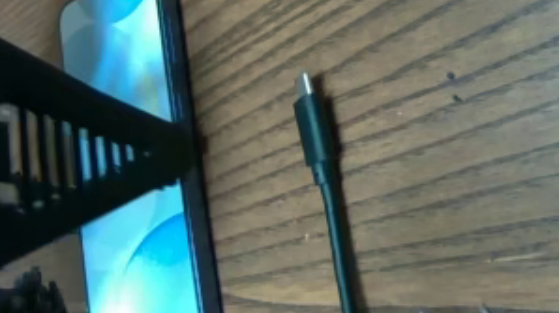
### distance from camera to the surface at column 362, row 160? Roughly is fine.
0.17 m.

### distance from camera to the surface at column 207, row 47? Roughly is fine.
0.22 m.

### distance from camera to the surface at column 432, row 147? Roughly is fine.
0.16 m.

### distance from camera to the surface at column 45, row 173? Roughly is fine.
0.19 m.

